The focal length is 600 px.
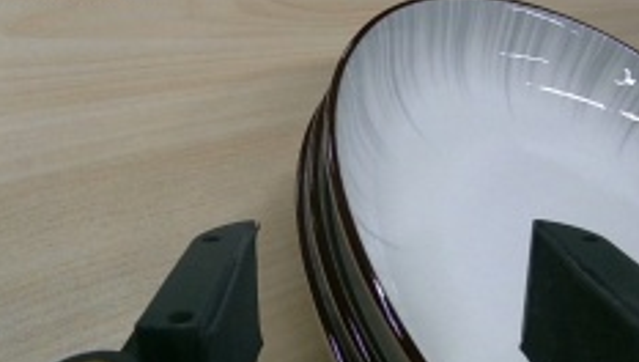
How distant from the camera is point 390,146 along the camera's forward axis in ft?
0.563

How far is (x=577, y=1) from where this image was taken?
351 mm

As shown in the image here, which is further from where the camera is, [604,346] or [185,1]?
[185,1]

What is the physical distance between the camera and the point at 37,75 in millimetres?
172

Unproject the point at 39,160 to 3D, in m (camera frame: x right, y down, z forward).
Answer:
(-0.070, -0.005, 0.154)

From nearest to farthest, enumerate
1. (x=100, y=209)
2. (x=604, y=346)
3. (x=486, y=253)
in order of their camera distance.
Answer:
1. (x=604, y=346)
2. (x=100, y=209)
3. (x=486, y=253)

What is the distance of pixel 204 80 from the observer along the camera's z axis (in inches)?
7.64

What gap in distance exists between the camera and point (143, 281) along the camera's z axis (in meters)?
0.143

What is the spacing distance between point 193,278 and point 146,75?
11.8 cm

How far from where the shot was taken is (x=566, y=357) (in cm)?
8.2

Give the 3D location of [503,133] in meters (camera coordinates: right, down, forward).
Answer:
(0.064, -0.017, 0.207)

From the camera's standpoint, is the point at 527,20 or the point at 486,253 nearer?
the point at 486,253

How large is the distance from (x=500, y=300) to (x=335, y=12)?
13.8 cm

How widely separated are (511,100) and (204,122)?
0.351 feet

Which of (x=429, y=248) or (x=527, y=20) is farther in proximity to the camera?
(x=527, y=20)

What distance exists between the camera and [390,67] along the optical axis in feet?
0.571

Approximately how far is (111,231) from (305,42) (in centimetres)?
11.2

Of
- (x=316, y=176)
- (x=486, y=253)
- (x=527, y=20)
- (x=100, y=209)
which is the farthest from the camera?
(x=527, y=20)

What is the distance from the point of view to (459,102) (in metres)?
0.194

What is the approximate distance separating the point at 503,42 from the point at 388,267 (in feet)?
0.322

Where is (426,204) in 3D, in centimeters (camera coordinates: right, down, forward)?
(3.1, 0.7, 17.2)

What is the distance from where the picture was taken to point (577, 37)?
0.694 ft

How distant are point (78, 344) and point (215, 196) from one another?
55mm
